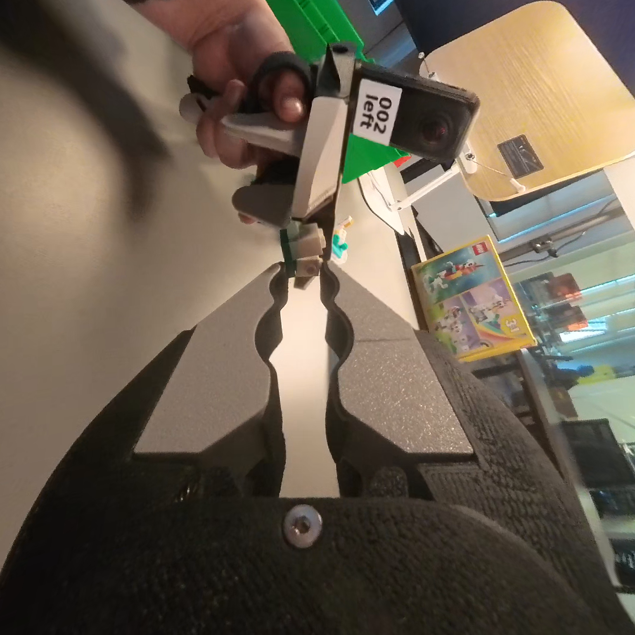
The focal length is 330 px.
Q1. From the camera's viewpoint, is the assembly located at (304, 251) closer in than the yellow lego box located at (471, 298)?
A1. Yep

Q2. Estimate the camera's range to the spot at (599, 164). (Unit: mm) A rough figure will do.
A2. Maybe 469 mm.

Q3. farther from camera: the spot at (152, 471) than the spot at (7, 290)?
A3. Nope

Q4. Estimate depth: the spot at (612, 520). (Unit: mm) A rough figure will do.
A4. It's about 4922 mm away.

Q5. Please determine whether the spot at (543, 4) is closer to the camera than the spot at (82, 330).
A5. Nope

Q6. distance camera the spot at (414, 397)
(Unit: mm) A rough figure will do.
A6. Somewhere near 78 mm.

